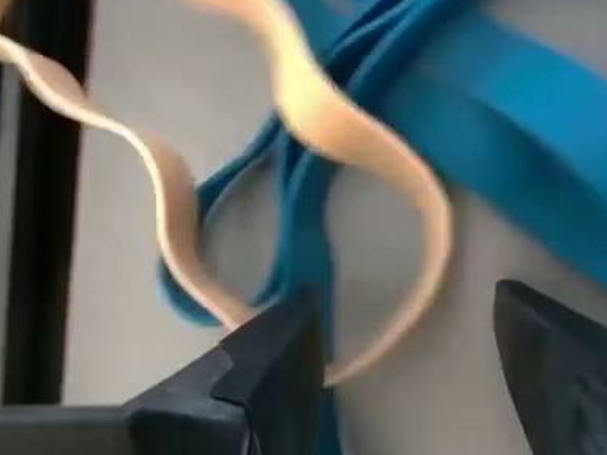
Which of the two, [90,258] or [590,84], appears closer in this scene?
[590,84]

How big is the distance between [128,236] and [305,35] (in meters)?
0.077

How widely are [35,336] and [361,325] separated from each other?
101 mm

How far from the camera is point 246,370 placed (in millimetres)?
69

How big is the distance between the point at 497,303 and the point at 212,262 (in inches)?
2.98

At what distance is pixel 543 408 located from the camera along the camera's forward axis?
80mm

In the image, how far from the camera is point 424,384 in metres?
0.118

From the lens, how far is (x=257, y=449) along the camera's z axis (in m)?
0.064

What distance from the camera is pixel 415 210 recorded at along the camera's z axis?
11.7cm

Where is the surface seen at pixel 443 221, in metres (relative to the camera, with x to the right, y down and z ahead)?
(0.030, -0.001, 0.108)

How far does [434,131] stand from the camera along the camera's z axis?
10.9 cm

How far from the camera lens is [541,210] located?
0.098 meters

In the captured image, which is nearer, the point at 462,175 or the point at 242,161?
the point at 462,175

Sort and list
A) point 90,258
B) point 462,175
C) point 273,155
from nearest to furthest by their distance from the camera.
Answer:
1. point 462,175
2. point 273,155
3. point 90,258

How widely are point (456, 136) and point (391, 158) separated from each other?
0.58 inches

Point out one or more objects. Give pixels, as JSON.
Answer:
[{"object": "tan band", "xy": [177, 203]}]

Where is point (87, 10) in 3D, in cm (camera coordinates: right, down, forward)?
(-6.2, -6.3, 15.4)

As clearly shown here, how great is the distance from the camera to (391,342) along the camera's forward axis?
0.388 ft
